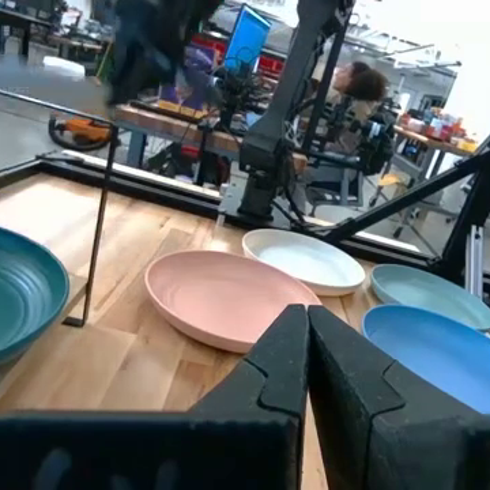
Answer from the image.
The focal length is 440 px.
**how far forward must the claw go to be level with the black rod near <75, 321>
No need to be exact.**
about 26 centimetres

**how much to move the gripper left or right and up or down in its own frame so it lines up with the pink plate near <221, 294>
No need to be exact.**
left 7 centimetres, down 18 centimetres

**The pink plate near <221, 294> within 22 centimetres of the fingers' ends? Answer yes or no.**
no

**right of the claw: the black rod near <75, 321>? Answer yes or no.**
no

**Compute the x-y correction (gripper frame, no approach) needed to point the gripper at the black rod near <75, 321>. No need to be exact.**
left 19 centimetres, down 15 centimetres

